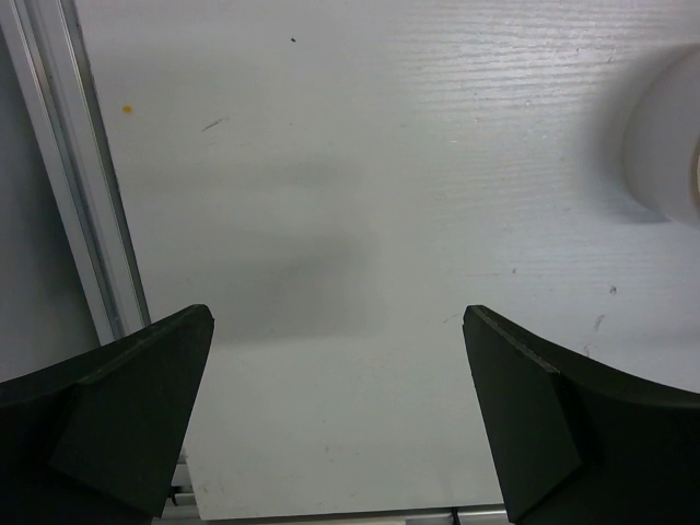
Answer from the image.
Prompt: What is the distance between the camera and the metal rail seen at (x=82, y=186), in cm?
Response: About 21.5 centimetres

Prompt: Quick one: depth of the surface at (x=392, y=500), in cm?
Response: About 30.5 centimetres

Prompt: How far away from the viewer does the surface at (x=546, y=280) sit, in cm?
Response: About 23.9 centimetres

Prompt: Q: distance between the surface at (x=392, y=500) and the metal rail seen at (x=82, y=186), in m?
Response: About 0.281 metres

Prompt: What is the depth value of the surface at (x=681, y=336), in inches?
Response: About 10.1 inches

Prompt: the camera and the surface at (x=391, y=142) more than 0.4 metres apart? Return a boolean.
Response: False

